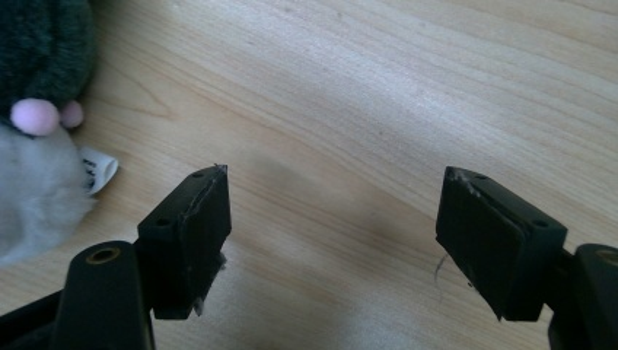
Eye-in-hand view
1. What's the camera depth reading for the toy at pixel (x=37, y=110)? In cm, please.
8.6cm from the camera.
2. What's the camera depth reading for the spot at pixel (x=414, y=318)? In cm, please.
12.5cm from the camera.
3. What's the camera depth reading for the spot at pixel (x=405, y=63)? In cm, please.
12.4cm from the camera.
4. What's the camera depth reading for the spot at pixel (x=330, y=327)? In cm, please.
12.3cm from the camera.
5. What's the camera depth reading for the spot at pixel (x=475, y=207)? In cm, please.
8.0cm from the camera.
